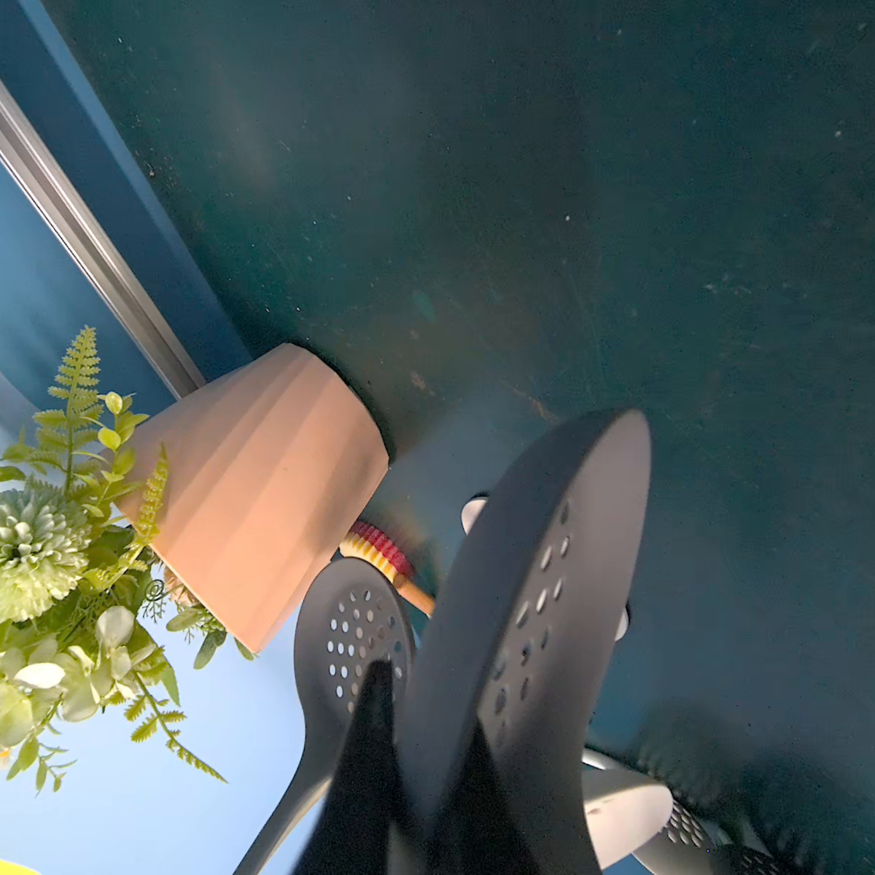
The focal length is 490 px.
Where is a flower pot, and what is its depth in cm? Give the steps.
Pixel: (272, 442)
Opposite edges: (169, 566), (354, 394)
Apparent size = sqrt((354 - 169)^2 + (566 - 394)^2) = 253 px
Real size ≈ 18.0 cm
Distance = focal length * real size / apparent size = 490 * 18.0 / 253 = 34.9 cm
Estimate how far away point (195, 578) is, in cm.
32.4
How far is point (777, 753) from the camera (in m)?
0.312
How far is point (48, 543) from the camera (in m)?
0.267
